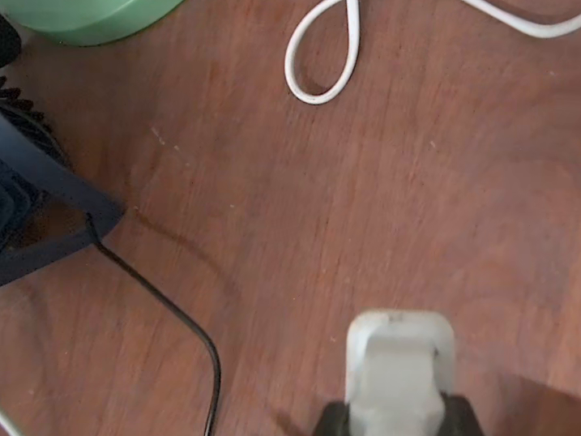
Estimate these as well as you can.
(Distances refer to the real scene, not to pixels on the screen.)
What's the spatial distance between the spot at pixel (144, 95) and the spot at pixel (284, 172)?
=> It's about 9.9cm.
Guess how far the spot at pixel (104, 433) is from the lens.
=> Maybe 28.9cm.
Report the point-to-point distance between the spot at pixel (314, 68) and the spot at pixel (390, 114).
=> Roughly 4.5cm in a straight line.
